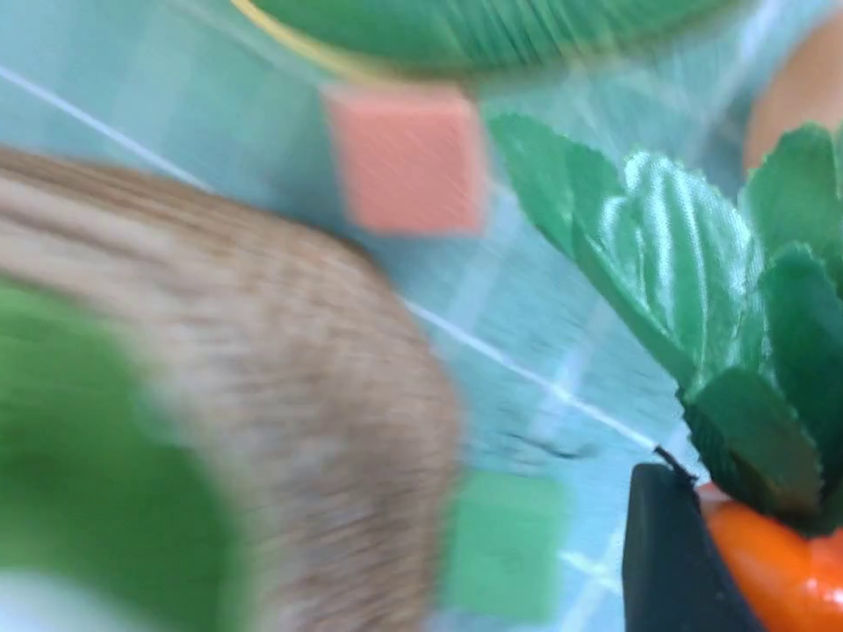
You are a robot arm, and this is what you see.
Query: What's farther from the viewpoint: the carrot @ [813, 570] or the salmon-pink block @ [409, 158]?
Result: The salmon-pink block
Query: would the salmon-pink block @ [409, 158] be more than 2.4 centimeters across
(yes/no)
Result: Yes
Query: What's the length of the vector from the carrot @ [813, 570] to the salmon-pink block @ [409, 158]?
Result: 14.8 centimeters
